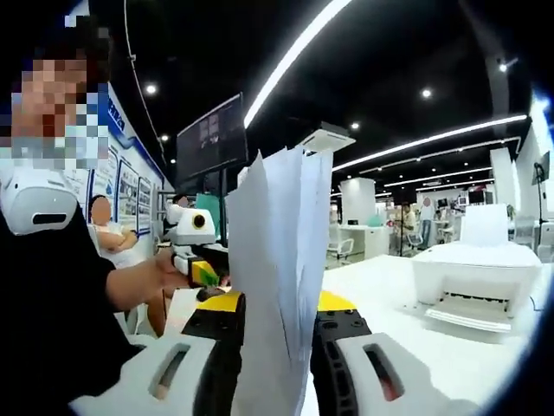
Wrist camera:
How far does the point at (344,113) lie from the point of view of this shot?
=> 273 centimetres
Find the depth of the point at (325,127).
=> 285 centimetres
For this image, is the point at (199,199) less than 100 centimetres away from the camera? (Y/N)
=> Y
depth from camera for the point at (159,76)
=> 160 centimetres
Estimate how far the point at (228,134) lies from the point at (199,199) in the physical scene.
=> 34 centimetres
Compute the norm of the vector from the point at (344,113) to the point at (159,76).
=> 304 centimetres
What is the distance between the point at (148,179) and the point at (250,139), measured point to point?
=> 252 centimetres
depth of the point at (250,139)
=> 373 centimetres
